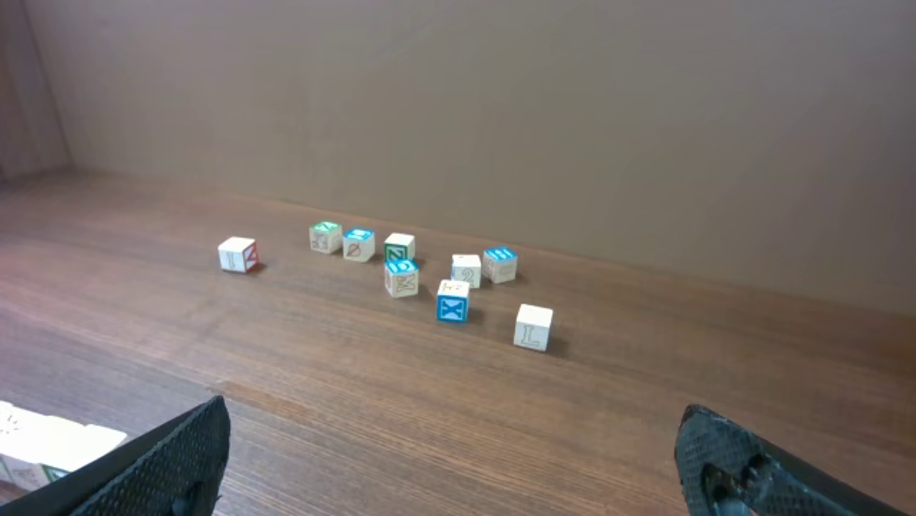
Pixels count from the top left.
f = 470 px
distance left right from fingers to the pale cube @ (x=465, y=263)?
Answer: 1.1cm to the right
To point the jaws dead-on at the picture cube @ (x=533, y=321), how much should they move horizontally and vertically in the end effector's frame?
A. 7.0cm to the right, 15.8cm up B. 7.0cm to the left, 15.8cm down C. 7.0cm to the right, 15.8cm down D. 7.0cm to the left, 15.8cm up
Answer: C
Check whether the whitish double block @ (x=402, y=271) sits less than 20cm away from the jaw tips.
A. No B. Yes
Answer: A
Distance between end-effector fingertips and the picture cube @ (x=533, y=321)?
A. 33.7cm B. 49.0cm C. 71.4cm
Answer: A
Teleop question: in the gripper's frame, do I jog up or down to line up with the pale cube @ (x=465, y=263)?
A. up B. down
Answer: B
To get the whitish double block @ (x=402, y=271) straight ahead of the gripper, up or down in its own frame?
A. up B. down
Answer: B
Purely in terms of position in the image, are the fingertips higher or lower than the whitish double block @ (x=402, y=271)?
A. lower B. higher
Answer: A
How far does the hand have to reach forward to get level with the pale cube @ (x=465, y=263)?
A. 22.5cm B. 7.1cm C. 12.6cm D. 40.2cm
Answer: D
